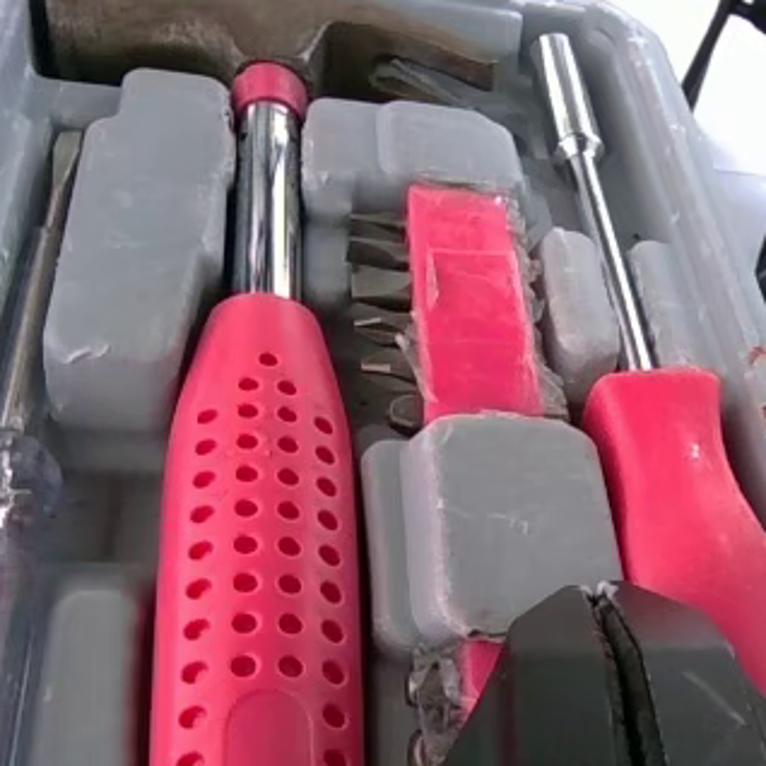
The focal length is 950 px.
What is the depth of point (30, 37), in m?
0.144
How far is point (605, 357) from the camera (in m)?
0.132
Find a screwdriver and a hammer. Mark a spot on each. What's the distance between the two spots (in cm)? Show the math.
Screwdriver: at (694, 548), depth ≈ 11.1 cm
Hammer: at (112, 25), depth ≈ 14.8 cm
Difference across the image ≈ 11.7 cm
Depth difference = 14.8 - 11.1 = 3.7 cm
Total distance = sqrt(difference across the image^2 + depth difference^2) = sqrt(11.7^2 + 3.7^2) = 12.3 cm
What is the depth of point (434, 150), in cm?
14.5
